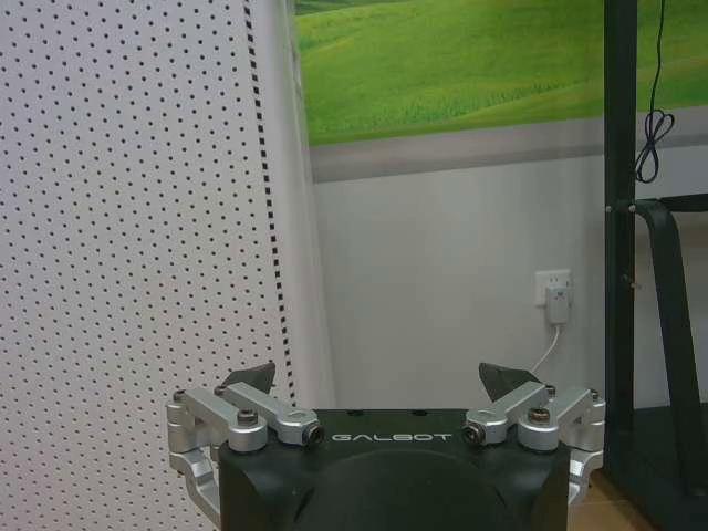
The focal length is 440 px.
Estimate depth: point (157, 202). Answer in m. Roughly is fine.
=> 0.50
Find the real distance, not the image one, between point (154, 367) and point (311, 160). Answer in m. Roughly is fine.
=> 0.62
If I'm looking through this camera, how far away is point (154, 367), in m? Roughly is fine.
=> 0.53
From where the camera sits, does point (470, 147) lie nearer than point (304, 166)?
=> No
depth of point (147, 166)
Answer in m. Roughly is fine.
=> 0.49
